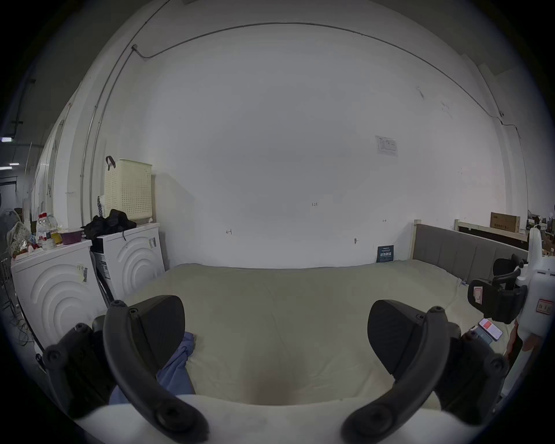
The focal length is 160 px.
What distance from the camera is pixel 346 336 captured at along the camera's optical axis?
47.4 cm

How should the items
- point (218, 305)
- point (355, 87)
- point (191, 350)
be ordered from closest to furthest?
1. point (191, 350)
2. point (218, 305)
3. point (355, 87)

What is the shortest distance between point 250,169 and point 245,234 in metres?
0.49

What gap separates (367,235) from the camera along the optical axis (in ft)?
3.97

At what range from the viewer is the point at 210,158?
116.4cm

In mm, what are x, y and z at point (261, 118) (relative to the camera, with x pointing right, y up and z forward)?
(-128, 812, 1116)

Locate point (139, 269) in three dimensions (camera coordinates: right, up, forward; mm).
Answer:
(-961, -327, 841)

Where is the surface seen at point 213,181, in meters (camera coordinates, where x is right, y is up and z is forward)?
(-0.501, 0.321, 1.186)

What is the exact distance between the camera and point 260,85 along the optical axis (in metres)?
1.07

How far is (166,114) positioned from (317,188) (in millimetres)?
1582

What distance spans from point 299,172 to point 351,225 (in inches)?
22.82

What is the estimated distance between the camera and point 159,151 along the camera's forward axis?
115.8 cm

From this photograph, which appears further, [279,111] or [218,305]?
[279,111]

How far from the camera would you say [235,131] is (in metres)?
1.13

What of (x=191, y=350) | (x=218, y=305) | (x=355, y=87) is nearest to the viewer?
(x=191, y=350)

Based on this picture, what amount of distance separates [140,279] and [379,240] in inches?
73.78

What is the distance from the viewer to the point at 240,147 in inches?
45.25

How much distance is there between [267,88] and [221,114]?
44.3cm

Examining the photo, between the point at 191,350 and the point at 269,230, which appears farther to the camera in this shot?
the point at 269,230

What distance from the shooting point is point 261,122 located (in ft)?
3.68

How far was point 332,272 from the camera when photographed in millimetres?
1080

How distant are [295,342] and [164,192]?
57.38 inches
